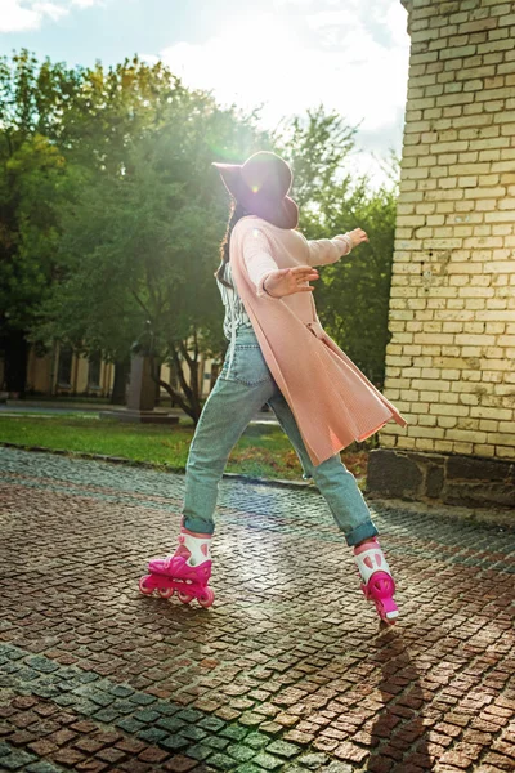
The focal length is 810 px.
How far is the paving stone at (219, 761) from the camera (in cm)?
225.2
